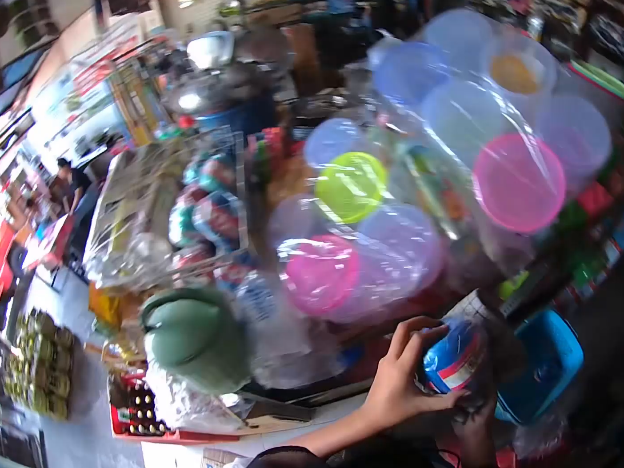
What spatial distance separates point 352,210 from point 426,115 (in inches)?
8.91

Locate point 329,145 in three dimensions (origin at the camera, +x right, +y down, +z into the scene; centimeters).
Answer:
(3.2, -17.7, 52.3)

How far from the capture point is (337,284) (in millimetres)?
379

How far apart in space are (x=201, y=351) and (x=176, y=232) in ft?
0.878

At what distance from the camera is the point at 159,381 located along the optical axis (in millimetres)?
663

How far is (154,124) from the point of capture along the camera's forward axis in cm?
144.9

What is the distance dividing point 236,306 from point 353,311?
0.591ft

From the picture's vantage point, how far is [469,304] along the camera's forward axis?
0.269 metres

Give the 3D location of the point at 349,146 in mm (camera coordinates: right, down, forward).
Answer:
(70, -171, 512)

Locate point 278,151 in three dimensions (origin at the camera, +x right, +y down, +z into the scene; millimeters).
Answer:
(-79, -189, 604)

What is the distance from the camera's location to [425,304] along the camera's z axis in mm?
445

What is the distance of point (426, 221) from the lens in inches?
14.22

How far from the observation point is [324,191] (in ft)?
1.493

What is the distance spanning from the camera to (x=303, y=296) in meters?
0.399

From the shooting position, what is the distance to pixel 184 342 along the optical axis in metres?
0.302
